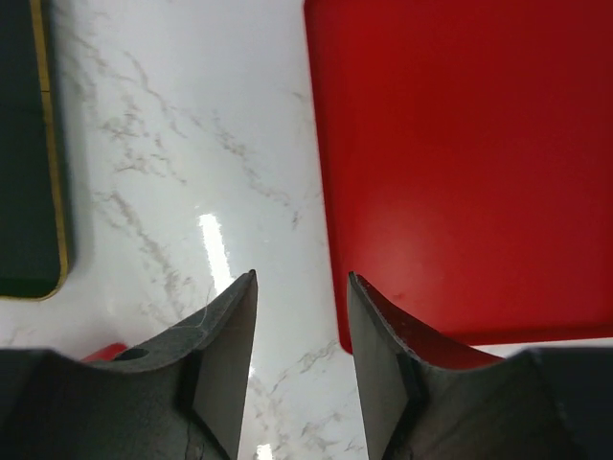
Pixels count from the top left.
Please verify whether the lens is less than 20 inches from the flat red lid at x=460, y=163.
A: Yes
B: No
A
Say whether the spot at x=388, y=351 is located less than 1.6 inches from the camera that shot this.
A: No
B: Yes
A
Tell me the distance from the camera to the spot at x=242, y=215.
A: 11 inches
B: 20 inches
C: 37 inches
A
Seen from the camera, which is farther off, the spot at x=321, y=197 or the spot at x=183, y=433?
A: the spot at x=183, y=433
B: the spot at x=321, y=197
B
is the spot at x=178, y=153 further away than 5.1 inches from cam
A: No
B: Yes
B
